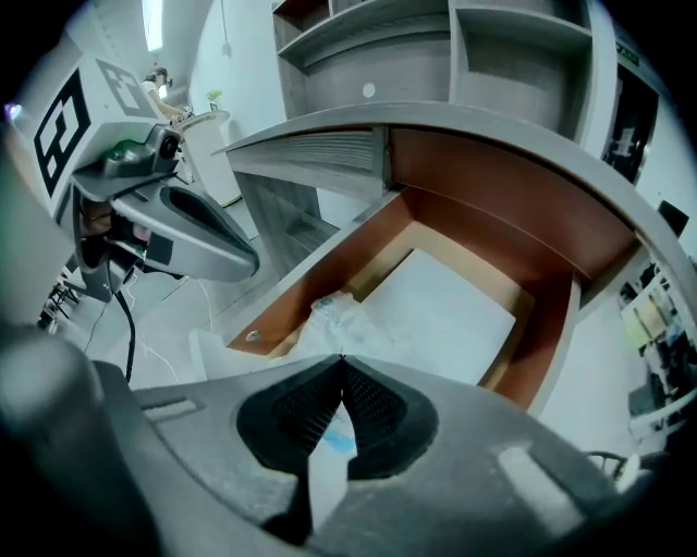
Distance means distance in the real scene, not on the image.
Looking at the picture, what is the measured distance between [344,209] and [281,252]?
0.398 m

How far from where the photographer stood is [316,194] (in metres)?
0.752

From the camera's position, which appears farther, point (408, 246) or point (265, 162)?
point (265, 162)

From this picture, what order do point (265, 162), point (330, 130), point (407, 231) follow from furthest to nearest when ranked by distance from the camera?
point (265, 162) > point (407, 231) > point (330, 130)

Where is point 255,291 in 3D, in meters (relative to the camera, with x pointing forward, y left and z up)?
(0.887, 0.529, -0.083)

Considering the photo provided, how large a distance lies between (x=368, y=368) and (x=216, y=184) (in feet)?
5.360

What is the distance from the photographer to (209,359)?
87 mm

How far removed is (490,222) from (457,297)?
0.078 m

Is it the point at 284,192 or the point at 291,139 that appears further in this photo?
the point at 284,192

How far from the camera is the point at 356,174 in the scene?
149mm

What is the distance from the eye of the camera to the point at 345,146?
0.441ft

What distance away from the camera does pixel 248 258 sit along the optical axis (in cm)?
10.7

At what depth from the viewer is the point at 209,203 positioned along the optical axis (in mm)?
102

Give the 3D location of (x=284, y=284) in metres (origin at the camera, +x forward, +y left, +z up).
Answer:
(0.123, 0.048, -0.006)

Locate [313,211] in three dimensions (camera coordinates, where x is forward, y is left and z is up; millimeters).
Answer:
(797, 169, 332)

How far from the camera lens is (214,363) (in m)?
0.088

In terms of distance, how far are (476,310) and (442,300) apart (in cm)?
3.1

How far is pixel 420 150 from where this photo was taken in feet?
0.329

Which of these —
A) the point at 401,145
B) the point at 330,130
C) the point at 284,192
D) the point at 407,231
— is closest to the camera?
the point at 401,145

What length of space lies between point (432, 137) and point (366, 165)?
0.064 m

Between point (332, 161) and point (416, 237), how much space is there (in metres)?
0.127

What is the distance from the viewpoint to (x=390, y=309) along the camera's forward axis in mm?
136

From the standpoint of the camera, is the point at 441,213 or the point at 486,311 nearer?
the point at 486,311
